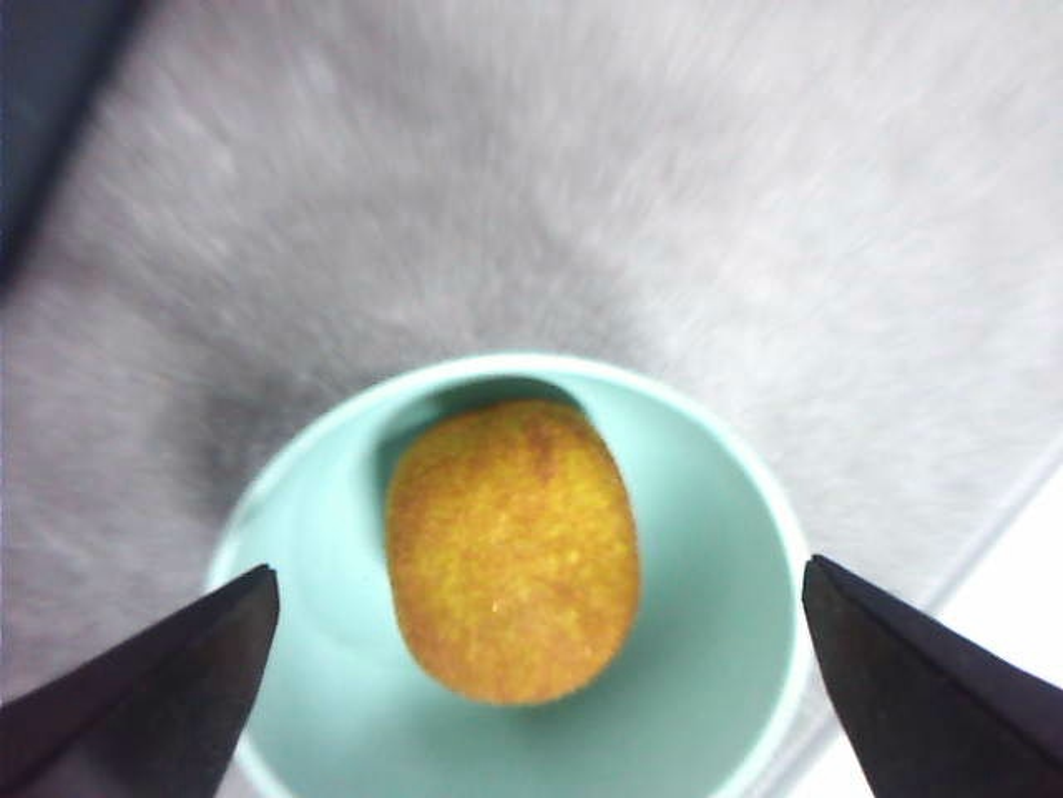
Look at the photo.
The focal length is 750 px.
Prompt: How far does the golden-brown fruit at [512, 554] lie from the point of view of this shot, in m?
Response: Depth: 0.156 meters.

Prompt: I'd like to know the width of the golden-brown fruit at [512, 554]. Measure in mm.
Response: The golden-brown fruit at [512, 554]: about 56 millimeters.

